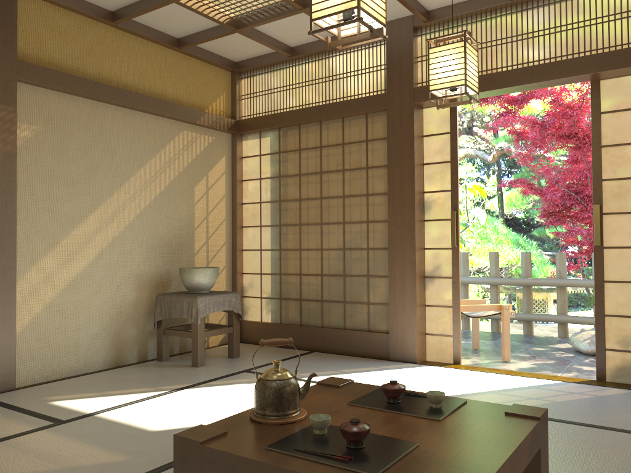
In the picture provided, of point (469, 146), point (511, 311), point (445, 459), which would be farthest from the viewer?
point (469, 146)

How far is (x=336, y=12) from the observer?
204 cm

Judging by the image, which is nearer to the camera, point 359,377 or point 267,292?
point 359,377

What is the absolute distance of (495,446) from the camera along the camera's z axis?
1749mm

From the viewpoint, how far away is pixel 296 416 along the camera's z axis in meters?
2.04

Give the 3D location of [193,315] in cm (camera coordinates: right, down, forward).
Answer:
(-101, 65, 453)

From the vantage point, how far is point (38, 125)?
4124 millimetres

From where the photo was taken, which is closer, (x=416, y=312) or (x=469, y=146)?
(x=416, y=312)

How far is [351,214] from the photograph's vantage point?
5130 millimetres

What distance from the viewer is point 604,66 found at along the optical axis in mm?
3879

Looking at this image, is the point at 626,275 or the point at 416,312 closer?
the point at 626,275

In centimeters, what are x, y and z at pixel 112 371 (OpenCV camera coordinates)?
(-165, 109, 443)

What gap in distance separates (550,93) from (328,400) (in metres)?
5.16

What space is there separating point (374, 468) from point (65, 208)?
3.57 metres

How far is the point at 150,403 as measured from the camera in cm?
348

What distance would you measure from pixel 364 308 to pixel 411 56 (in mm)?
2276

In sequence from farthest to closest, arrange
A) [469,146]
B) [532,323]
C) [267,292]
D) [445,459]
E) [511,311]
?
[469,146] > [532,323] > [267,292] > [511,311] > [445,459]

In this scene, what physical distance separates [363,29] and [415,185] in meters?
2.57

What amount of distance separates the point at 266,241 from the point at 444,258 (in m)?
1.90

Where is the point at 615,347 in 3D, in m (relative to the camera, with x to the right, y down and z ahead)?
(2.19, 0.81, 3.99)

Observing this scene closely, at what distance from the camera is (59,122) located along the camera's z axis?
426 centimetres

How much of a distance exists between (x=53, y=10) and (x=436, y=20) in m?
3.07

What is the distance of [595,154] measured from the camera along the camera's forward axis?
13.3 feet
